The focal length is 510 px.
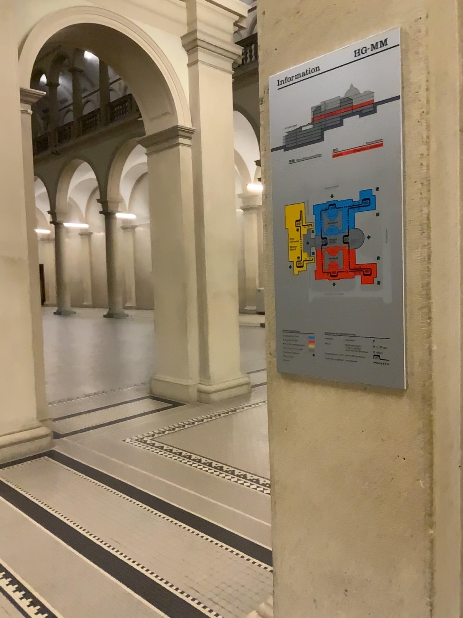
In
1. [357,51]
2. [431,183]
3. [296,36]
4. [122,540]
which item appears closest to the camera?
[431,183]

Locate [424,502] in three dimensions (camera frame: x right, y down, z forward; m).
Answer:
(0.49, 0.51, 1.31)

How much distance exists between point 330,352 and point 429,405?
299 mm

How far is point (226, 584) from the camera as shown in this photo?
243 cm

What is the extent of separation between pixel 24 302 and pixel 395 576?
153 inches

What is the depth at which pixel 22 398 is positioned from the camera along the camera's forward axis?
449 centimetres

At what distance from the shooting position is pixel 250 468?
3.90 m

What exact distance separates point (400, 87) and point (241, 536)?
8.15 ft

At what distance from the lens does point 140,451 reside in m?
4.31

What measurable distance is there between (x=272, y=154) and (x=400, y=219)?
0.48 meters

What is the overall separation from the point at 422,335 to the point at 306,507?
0.66m

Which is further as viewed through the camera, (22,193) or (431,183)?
(22,193)

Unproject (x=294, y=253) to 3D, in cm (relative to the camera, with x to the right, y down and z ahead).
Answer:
(19, -14, 153)

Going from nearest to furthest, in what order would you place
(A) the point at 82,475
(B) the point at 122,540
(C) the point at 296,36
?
(C) the point at 296,36
(B) the point at 122,540
(A) the point at 82,475

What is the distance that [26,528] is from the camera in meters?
3.10

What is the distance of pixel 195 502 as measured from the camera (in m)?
3.35

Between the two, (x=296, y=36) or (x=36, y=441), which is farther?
(x=36, y=441)

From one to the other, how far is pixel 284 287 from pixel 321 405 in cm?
37

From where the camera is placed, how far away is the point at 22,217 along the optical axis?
4.45 metres

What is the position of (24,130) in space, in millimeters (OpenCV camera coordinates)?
(-1770, -1473, 4410)

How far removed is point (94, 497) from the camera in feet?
11.5

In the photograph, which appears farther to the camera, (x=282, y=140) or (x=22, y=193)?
(x=22, y=193)

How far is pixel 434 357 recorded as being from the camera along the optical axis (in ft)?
4.17
